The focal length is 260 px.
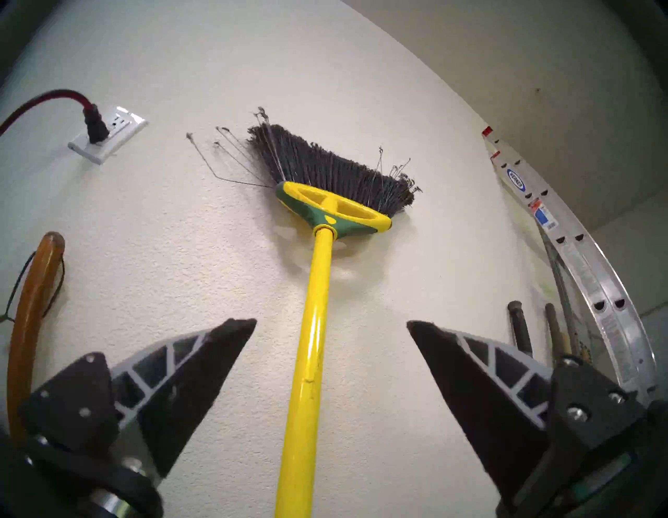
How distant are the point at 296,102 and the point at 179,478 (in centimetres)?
73.1

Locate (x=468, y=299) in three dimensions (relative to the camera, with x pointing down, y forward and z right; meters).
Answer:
(0.106, 0.622, 0.346)

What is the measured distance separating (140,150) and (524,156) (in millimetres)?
2861

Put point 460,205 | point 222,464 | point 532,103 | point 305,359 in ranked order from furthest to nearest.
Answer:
point 532,103 → point 460,205 → point 222,464 → point 305,359

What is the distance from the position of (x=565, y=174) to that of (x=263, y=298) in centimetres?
307.6

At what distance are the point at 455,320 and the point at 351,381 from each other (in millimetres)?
322

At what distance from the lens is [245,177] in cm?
42.1

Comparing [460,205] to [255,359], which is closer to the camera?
[255,359]

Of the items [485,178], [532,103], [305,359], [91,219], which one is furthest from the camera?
[532,103]

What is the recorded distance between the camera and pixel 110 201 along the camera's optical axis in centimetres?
29.0

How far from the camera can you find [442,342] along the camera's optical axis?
0.295 feet

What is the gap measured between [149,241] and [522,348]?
852 mm

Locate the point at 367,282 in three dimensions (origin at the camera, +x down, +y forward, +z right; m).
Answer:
(0.045, 0.467, 0.067)

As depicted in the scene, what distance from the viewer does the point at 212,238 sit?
34.7 cm

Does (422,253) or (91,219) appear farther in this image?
(422,253)

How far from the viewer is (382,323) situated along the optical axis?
1.454 ft

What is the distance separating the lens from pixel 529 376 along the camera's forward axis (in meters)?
0.064

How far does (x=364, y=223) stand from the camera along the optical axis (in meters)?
0.406

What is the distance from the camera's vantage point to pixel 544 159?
2.064m

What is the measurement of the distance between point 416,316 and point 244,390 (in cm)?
34.6

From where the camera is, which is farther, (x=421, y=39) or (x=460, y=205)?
(x=421, y=39)

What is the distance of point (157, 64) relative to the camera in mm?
422

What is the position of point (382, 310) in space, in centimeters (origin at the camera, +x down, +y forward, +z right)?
(9.6, 45.6, 9.2)
